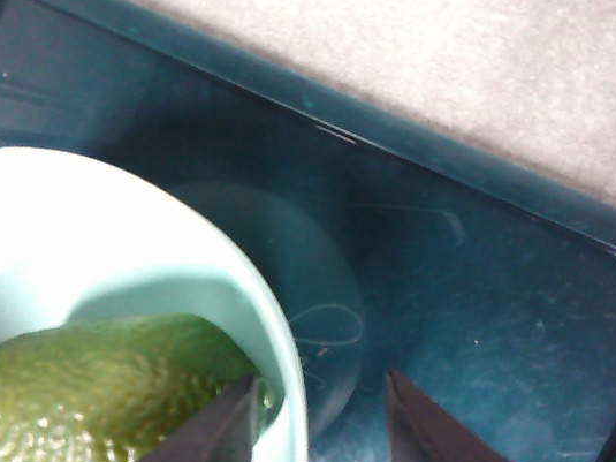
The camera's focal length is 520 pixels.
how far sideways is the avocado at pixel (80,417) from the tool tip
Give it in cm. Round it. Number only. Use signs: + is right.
-5

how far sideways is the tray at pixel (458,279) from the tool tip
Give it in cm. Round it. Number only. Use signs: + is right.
+4

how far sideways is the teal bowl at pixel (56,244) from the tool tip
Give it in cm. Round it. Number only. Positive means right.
-8

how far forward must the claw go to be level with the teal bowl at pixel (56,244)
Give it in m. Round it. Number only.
0.04

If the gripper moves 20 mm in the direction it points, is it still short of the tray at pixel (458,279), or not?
Yes.

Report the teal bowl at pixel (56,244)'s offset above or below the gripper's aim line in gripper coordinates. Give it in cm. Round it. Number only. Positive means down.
-2

